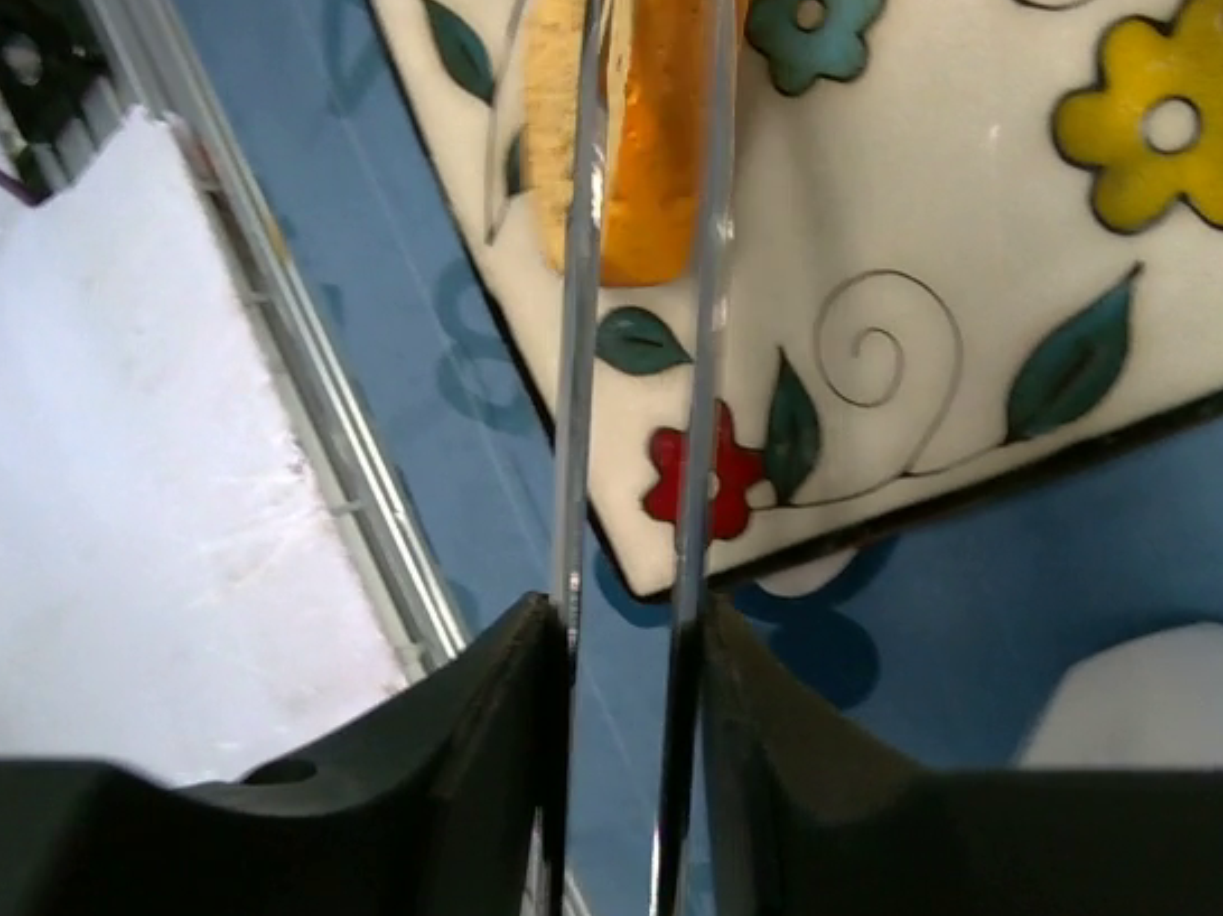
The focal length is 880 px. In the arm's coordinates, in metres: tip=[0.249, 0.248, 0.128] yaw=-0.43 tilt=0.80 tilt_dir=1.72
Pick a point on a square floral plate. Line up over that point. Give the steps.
Square floral plate: at (1058, 204)
Where the gripper would land: (822, 500)
Error right in the picture ≈ 0.050 m
Error up in the picture ≈ 0.073 m
Picture right, in the arm's axes = (cos(yaw), sin(yaw)) = (cos(-0.43), sin(-0.43)) = (0.909, -0.417)
Picture up, in the arm's axes = (-sin(yaw), cos(yaw)) = (0.417, 0.909)
Move = error right · picture right + error up · picture up = 0.050 · (0.909, -0.417) + 0.073 · (0.417, 0.909) = (0.076, 0.046) m
Target = tip + move = (0.249, 0.248) + (0.076, 0.046) = (0.325, 0.294) m
Length of the move = √(0.076² + 0.046²) = 0.089 m
Already lined up (within 0.02 m)? 0.089 ≥ 0.02, so no
